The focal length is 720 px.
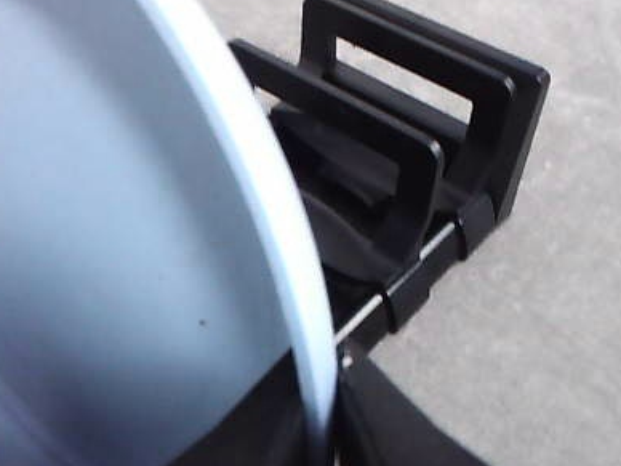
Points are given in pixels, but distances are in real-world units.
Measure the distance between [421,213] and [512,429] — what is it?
8.4 centimetres

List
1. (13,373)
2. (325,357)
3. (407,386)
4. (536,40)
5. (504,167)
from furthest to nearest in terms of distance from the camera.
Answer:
(536,40), (504,167), (407,386), (13,373), (325,357)

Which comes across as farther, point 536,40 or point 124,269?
point 536,40

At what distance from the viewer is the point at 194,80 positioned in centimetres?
9.3

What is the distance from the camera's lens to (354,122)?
270 mm

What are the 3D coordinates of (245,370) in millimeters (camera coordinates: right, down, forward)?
(-12, 26, 137)

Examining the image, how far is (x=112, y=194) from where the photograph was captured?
14.1cm

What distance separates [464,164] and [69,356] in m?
0.190

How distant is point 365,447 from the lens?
92mm

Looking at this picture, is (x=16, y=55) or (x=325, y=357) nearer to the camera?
(x=325, y=357)

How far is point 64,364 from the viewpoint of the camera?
16.9 centimetres

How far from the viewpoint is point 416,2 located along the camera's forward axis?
0.463 metres

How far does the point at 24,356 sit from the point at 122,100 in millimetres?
80

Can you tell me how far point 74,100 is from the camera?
0.451 ft

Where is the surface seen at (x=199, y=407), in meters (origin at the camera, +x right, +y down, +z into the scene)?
(-0.022, 0.035, 0.148)

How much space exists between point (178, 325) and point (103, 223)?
2.5cm

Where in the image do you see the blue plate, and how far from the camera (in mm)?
[42, 234], 157 mm

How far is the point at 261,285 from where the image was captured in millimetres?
127
